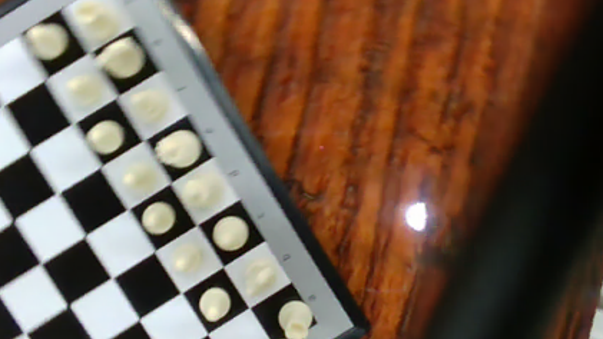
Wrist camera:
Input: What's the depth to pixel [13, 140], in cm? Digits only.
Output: 28.7
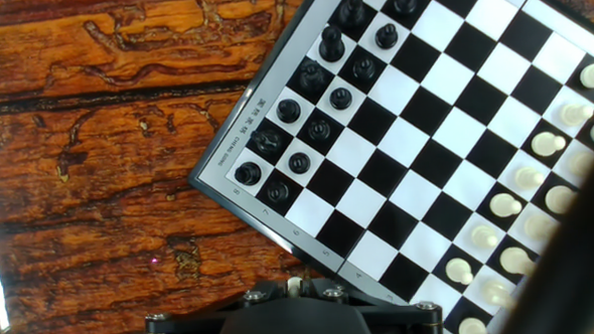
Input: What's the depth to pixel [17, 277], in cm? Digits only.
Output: 31.1
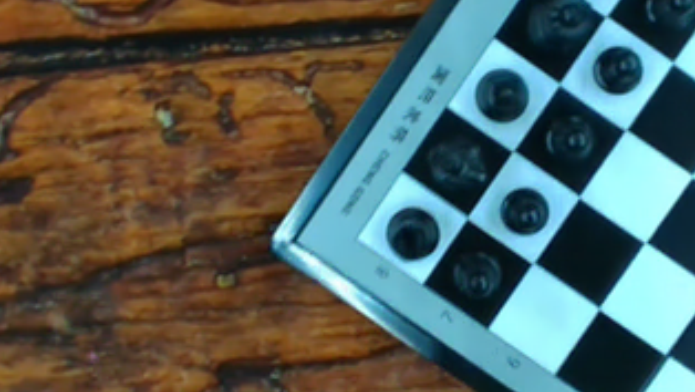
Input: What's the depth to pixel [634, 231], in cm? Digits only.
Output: 27.4
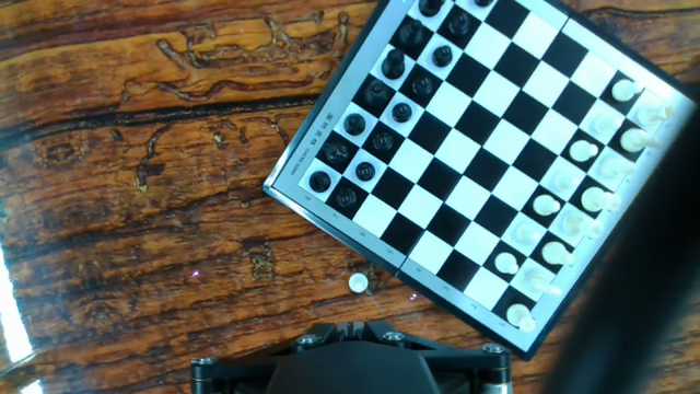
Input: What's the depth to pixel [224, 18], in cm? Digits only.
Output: 34.6
